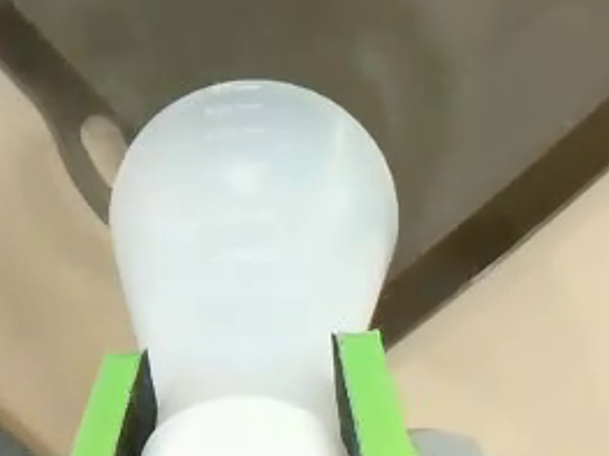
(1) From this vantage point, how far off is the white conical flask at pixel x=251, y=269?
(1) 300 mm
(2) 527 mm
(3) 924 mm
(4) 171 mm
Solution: 4
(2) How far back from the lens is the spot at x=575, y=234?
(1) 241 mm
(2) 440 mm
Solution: 2
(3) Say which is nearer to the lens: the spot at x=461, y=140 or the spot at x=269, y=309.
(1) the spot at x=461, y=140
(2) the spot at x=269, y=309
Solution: 2
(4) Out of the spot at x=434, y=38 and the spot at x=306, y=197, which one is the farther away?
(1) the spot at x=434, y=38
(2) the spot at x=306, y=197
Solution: 1
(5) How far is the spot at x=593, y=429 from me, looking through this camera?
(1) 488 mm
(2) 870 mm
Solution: 1
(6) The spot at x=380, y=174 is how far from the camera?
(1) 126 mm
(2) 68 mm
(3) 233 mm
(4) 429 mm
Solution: 3
